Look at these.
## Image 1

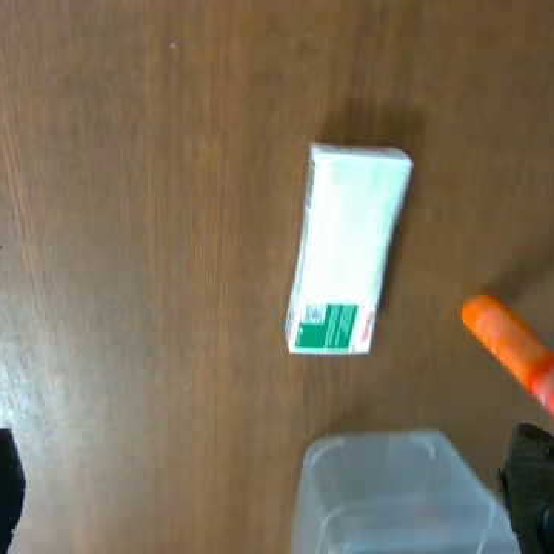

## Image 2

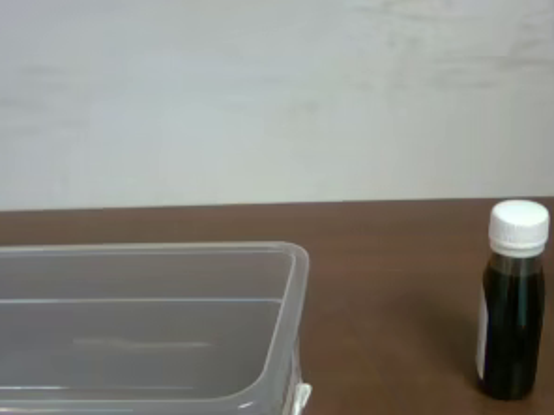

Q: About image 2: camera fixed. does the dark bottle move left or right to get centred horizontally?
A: Left
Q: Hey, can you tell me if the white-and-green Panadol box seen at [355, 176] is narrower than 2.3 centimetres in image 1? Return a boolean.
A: False
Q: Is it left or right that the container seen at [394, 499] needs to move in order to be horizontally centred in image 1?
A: Left
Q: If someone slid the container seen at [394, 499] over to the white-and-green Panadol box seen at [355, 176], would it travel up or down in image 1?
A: Up
